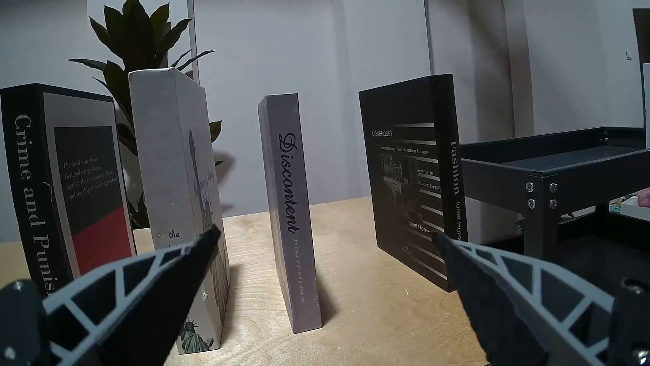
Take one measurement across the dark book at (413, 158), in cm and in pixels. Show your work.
True size ≈ 24.7 cm
Edge pixels: (405, 81), (426, 278)
Apparent size = √((426 − 405)² + (278 − 81)²) = 198 px
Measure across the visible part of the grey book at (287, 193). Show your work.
True size ≈ 23.8 cm
Edge pixels: (277, 95), (302, 331)
Apparent size = √((302 − 277)² + (331 − 95)²) = 237 px
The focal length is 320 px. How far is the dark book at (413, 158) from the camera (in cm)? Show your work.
Depth = focal length × true size ÷ apparent size = 320 × 24.7 ÷ 198 = 39.9 cm
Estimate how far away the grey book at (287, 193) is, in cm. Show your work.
Depth = focal length × true size ÷ apparent size = 320 × 23.8 ÷ 237 = 32.1 cm
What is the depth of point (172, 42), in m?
1.324
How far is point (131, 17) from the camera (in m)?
1.146
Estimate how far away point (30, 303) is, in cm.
5.5
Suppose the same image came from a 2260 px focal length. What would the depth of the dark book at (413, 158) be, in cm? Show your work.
Depth = focal length × true size ÷ apparent size = 2260 × 24.7 ÷ 198 = 281.9 cm
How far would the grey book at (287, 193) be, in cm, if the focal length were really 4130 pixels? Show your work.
Depth = focal length × true size ÷ apparent size = 4130 × 23.8 ÷ 237 = 414.7 cm
